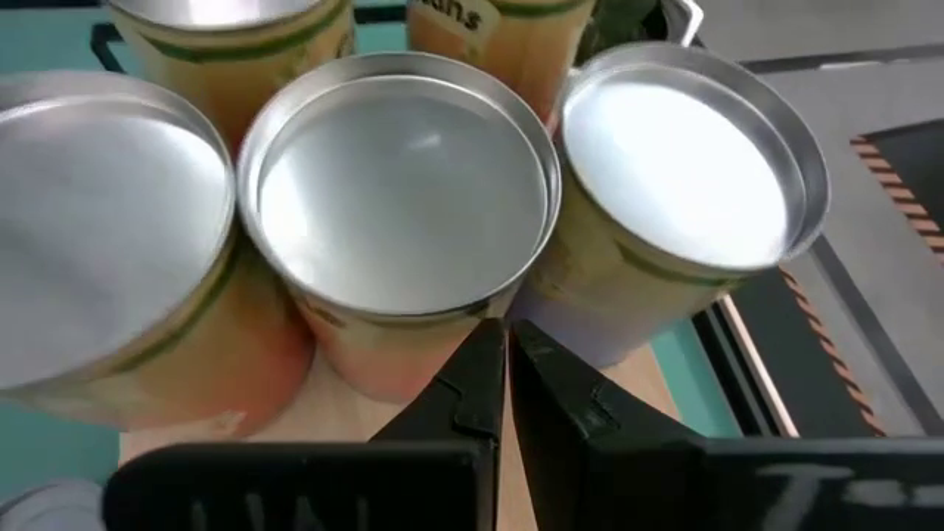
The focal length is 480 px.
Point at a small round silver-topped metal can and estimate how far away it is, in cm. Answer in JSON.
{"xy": [696, 185], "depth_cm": 11.6}
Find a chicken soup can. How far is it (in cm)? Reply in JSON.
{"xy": [227, 49], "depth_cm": 11.9}
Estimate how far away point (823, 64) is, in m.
1.86
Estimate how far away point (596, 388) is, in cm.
7.1
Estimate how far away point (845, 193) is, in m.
1.58
